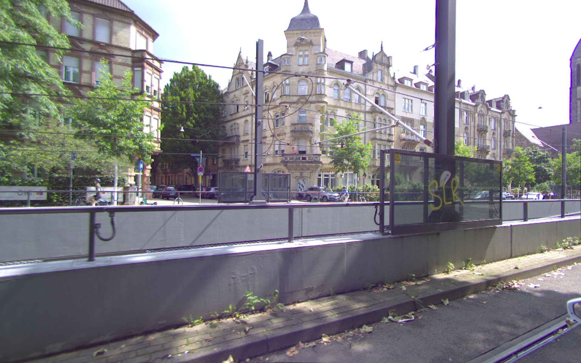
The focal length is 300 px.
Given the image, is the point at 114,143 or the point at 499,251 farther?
the point at 114,143

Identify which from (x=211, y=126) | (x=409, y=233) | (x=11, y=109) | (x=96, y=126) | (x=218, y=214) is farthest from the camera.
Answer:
(x=211, y=126)

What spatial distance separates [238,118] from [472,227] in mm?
42214

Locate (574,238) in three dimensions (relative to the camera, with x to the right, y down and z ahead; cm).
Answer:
(733, 136, 776)

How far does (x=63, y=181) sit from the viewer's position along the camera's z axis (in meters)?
19.3

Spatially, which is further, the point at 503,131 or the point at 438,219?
the point at 503,131

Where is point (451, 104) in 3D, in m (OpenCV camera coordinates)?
(2.66, -1.27, 4.99)

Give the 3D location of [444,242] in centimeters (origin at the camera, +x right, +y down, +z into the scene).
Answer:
(251, 93, 491)

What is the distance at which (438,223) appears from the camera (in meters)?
4.73

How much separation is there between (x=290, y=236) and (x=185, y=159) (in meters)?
32.9

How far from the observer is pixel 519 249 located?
6.23 m

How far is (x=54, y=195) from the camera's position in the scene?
62.1 ft

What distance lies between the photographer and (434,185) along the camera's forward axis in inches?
193

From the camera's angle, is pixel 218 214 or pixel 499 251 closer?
pixel 499 251

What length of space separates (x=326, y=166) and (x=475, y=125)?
36231 millimetres

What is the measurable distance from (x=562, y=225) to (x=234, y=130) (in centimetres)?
4212

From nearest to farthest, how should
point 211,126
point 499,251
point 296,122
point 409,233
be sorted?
1. point 409,233
2. point 499,251
3. point 296,122
4. point 211,126

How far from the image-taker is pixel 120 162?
74.9 ft

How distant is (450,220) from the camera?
495cm

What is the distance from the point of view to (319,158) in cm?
3654

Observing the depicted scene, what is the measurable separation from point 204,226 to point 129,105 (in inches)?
410

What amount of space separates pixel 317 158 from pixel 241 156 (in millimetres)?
13791

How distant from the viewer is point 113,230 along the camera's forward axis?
9.31 m
